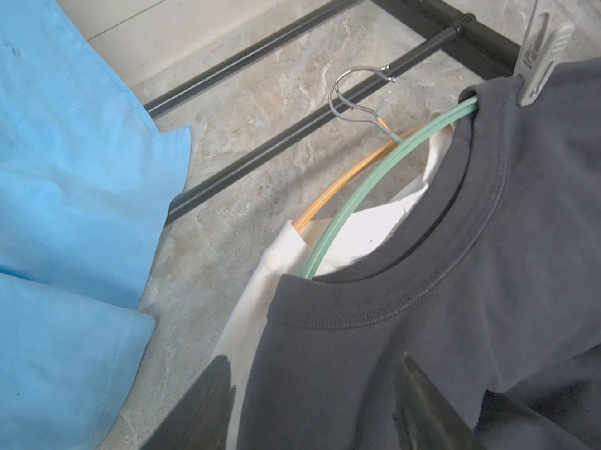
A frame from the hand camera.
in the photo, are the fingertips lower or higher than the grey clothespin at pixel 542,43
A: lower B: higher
A
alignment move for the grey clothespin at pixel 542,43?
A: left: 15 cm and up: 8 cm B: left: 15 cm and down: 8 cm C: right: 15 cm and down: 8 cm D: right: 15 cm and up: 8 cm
D
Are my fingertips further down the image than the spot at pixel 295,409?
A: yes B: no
B
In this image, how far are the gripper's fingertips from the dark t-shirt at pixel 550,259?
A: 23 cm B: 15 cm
B
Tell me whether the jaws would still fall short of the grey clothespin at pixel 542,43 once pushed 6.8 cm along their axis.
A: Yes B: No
A
